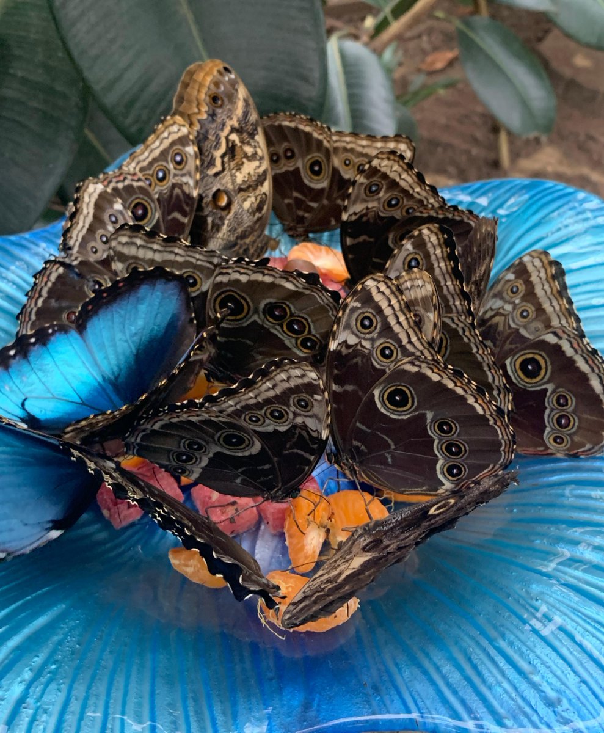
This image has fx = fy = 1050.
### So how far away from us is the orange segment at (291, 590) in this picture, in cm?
34.6 cm.

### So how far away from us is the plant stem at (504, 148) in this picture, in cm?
85.7 cm.

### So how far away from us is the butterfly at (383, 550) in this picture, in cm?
31.3 cm.

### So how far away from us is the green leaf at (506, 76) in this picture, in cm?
65.9 cm.

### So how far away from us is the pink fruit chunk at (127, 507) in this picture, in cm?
38.2 cm.

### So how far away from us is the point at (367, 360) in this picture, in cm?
34.9 cm.

